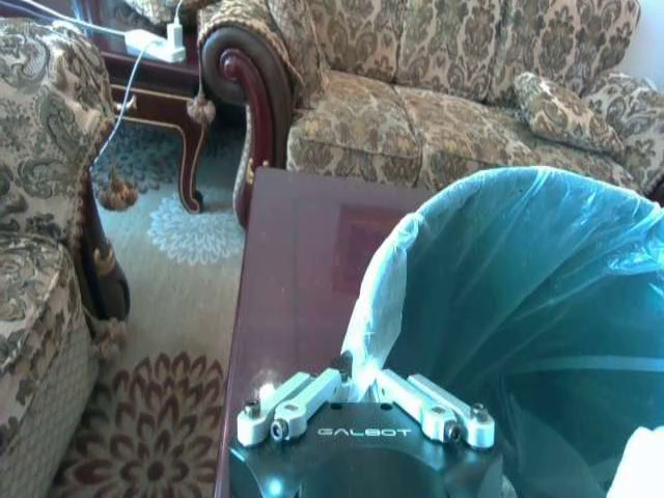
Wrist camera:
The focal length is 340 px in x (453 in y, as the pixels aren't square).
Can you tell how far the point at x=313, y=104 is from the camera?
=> 1.334 m.
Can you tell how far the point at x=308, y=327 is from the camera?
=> 0.599 m.
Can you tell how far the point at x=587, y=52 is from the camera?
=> 1.861 m.
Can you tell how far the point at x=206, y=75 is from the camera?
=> 1.165 m.
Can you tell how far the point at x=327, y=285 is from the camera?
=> 0.672 m.
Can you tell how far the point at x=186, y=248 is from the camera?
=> 1.374 m.
